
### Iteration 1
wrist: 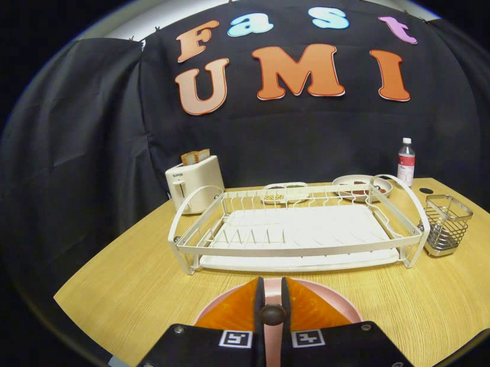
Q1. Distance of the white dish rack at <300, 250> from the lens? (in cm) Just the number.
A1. 23.9

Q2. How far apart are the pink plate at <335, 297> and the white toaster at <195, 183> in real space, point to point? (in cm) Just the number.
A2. 46.7

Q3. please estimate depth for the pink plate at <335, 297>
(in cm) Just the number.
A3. 17.6

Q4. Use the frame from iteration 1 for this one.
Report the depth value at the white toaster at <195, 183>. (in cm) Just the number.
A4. 53.9

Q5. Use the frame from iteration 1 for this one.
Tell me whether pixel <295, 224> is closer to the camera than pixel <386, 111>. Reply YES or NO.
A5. YES.


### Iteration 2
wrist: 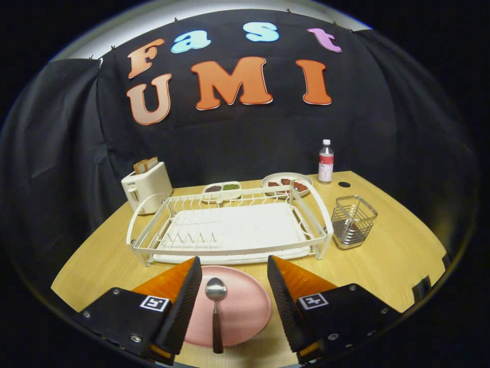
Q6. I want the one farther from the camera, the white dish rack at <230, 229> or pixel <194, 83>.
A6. pixel <194, 83>

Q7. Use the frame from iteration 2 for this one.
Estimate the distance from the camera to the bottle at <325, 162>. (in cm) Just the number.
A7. 58.2

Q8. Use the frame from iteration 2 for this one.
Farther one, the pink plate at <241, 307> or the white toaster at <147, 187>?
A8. white toaster

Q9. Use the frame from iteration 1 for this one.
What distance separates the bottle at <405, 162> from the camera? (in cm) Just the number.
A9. 45.4

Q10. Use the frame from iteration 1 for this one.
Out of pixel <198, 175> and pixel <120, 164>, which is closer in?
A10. pixel <198, 175>

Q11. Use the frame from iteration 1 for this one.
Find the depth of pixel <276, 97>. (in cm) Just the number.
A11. 69.9

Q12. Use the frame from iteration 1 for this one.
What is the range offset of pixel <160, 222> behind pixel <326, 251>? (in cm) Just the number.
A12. 33.1

